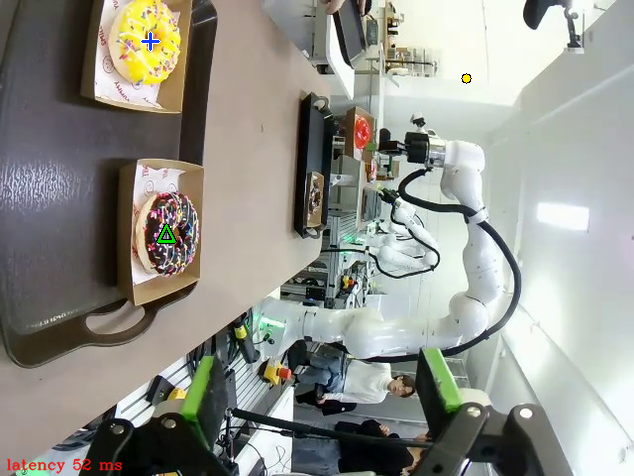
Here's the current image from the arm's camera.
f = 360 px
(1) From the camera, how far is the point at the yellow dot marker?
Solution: The depth is 4.07 meters.
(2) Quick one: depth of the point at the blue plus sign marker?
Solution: The depth is 0.29 meters.
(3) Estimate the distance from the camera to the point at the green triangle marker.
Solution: That's 0.35 meters.
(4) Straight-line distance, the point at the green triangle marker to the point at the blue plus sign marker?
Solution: Roughly 0.20 meters.
